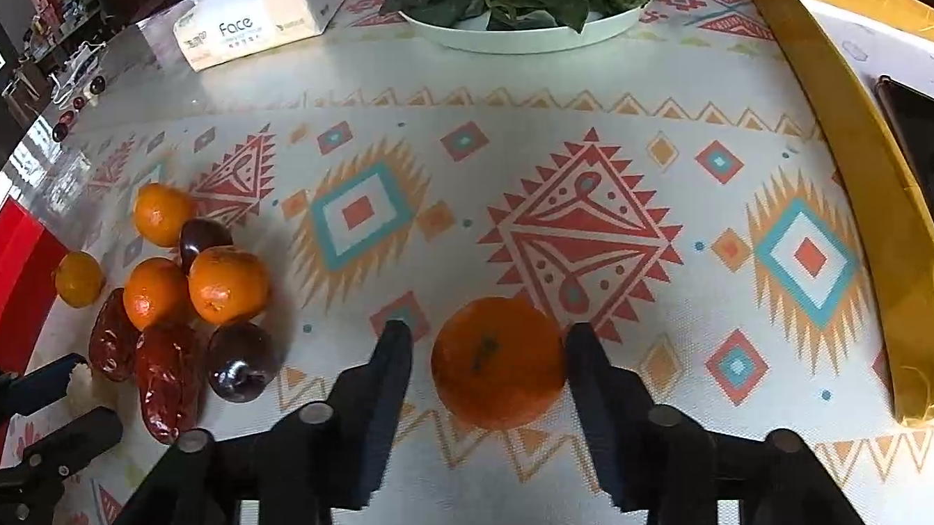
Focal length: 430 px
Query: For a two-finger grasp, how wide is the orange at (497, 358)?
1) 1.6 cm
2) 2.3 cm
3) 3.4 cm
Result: 3
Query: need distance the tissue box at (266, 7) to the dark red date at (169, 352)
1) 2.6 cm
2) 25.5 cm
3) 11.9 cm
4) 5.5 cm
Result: 2
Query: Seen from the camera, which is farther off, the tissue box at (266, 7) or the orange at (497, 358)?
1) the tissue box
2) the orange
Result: 1
